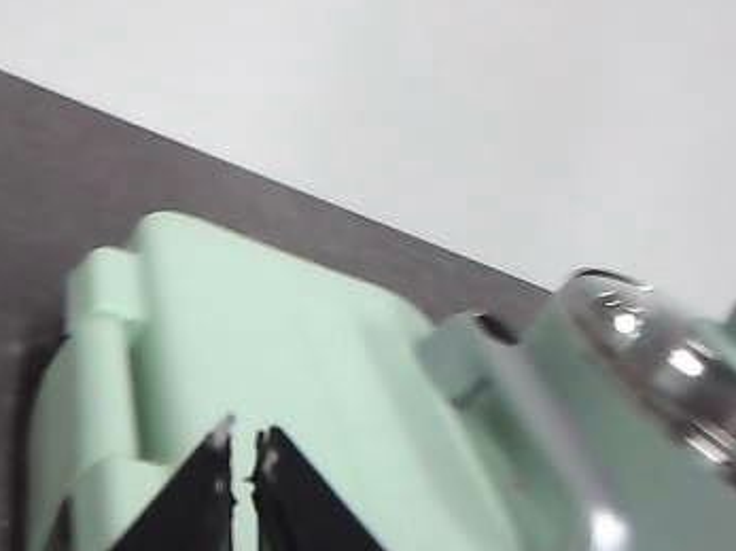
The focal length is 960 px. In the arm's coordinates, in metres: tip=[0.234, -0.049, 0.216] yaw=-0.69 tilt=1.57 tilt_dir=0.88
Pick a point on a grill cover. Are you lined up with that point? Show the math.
Grill cover: pixel (270, 357)
Going straight down, the gripper lands: below the image
Gap right in the image ≈ 0.056 m
Gap up in the image ≈ 0.230 m
Image right, in the arm's axes = (cos(yaw), sin(yaw)) = (cos(-0.69), sin(-0.69)) = (0.771, -0.637)
Image up, in the arm's axes = (-sin(yaw), cos(yaw)) = (0.637, 0.771)
Move = gap right × image right + gap up × image up = 0.056 × (0.771, -0.637) + 0.230 × (0.637, 0.771) = (0.190, 0.142) m
Goal = tip + move = (0.234, -0.049) + (0.190, 0.142) = (0.424, 0.093) m
Distance to move = √(0.190² + 0.142²) = 0.237 m
Lined up (within 0.02 m)? 0.237 ≥ 0.02, so no
